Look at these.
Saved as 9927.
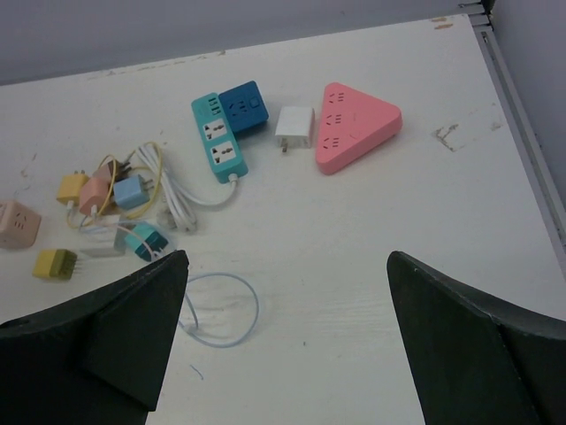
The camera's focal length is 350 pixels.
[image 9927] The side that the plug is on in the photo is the left.
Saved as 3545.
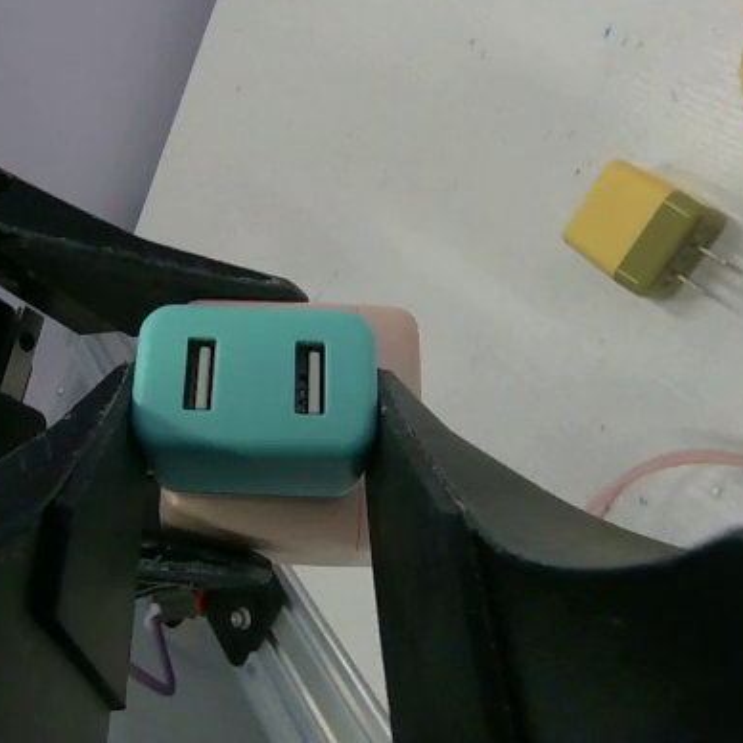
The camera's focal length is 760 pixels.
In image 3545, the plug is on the left.
